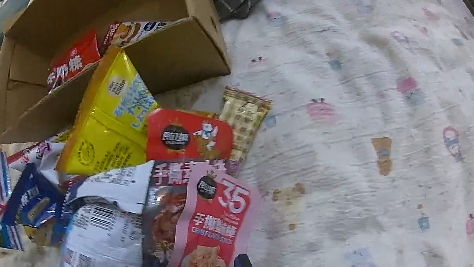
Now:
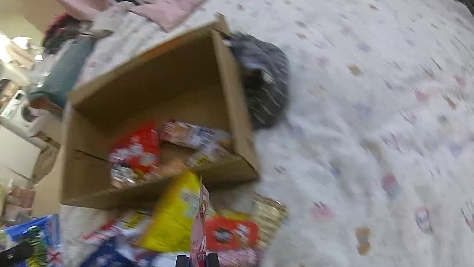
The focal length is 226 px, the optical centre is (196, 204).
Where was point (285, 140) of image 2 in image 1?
[262, 28]
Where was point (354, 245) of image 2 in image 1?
[371, 159]
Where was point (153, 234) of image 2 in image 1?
[75, 150]
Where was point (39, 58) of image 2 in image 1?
out of view
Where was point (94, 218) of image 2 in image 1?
hidden
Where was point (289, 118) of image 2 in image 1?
[267, 7]
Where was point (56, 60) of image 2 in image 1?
[2, 5]
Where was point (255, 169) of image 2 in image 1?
[221, 51]
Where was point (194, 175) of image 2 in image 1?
[125, 56]
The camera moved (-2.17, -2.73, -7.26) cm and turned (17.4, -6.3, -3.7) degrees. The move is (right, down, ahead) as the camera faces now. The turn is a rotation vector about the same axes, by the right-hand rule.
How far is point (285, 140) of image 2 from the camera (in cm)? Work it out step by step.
Match in image 1: (262, 28)
Lens distortion: too large to triangulate
Depth by eye ≈ 27.0 cm
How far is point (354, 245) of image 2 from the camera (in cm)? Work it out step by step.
Match in image 1: (371, 159)
Lens distortion: too large to triangulate
Depth by eye ≈ 17.7 cm
